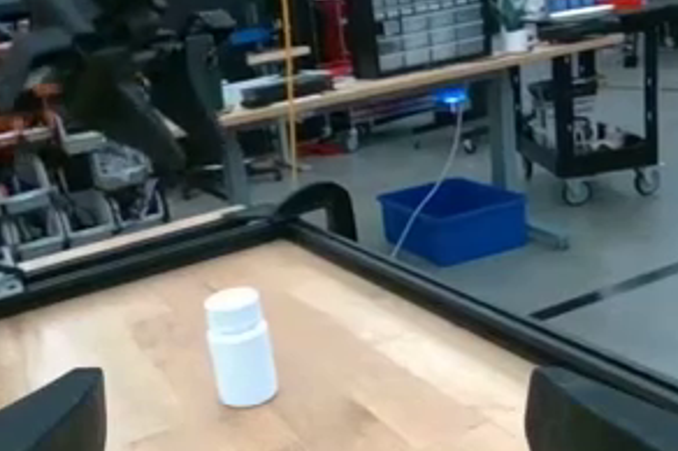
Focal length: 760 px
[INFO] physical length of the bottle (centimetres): 8
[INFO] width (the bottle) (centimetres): 4
